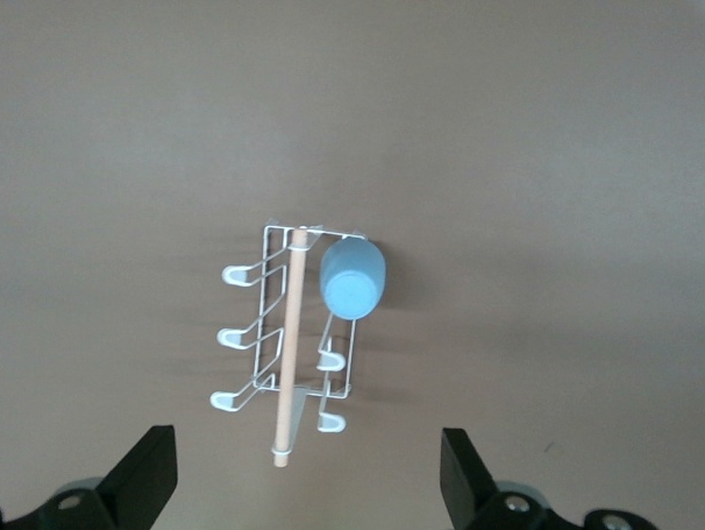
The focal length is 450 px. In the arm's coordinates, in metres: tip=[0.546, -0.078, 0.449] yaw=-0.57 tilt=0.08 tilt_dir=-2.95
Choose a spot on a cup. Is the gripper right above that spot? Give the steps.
Cup: at (353, 278)
Going straight down, the gripper lands at: (343, 304)
Offset right in the image ≈ 0.009 m
Offset up in the image ≈ 0.026 m
Image right, in the arm's axes = (cos(yaw), sin(yaw)) = (cos(-0.57), sin(-0.57)) = (0.842, -0.540)
Image up, in the arm's axes = (-sin(yaw), cos(yaw)) = (0.540, 0.842)
Move = offset right · image right + offset up · image up = 0.009 · (0.842, -0.540) + 0.026 · (0.540, 0.842) = (0.022, 0.017) m
New position = tip + move = (0.546, -0.078) + (0.022, 0.017) = (0.568, -0.061) m
Length of the move = √(0.022² + 0.017²) = 0.028 m
Lined up (within 0.02 m)? 0.028 ≥ 0.02, so no
